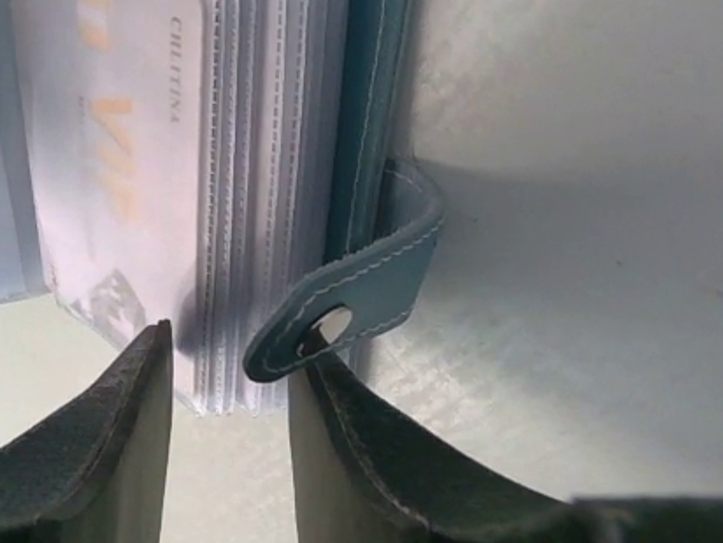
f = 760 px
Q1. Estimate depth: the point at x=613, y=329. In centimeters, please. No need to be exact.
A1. 13 centimeters

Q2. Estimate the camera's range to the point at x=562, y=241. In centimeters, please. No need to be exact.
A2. 13 centimeters

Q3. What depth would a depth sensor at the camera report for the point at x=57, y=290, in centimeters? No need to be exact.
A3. 17 centimeters

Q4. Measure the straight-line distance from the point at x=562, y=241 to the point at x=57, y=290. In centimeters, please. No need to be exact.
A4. 12 centimeters

